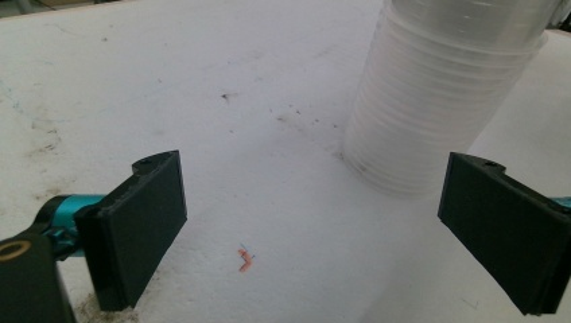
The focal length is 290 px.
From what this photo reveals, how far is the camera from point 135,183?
75 mm

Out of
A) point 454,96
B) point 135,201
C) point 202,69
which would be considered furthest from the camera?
point 202,69

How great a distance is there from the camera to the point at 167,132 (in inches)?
7.53

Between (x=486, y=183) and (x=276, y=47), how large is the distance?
0.284 m

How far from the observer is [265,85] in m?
0.256

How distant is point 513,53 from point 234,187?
5.56 inches

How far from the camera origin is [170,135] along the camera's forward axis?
0.621 feet

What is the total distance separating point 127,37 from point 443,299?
1.133ft

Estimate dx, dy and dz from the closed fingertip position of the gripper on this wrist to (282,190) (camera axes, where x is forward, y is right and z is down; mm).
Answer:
(55, -12, 10)

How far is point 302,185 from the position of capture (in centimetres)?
17.2

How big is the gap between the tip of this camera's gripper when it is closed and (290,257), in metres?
0.048

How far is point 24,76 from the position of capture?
223mm

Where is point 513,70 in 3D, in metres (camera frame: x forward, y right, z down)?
(0.121, 0.096, -0.038)

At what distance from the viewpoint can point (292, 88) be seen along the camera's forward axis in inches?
10.13

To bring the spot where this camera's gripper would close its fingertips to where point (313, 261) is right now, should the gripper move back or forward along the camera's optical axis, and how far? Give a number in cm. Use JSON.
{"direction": "forward", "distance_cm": 2.5}

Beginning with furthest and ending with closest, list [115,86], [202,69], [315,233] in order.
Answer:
[202,69]
[115,86]
[315,233]

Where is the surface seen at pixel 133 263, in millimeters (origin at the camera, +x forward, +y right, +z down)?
(70, -36, 25)

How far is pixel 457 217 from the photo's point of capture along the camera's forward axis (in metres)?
0.095

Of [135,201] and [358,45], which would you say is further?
[358,45]

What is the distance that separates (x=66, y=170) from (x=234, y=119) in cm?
10.5

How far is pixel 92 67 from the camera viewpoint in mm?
243

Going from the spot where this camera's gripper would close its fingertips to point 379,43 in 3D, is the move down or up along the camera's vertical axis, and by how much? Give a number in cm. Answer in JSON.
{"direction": "up", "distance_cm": 6.4}

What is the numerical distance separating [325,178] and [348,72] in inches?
6.28

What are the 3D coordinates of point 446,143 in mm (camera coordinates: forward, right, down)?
(144, 80, -9)

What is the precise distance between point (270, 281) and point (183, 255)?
4.1 cm

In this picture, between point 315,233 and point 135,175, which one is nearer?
point 135,175

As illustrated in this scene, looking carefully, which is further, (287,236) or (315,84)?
(315,84)
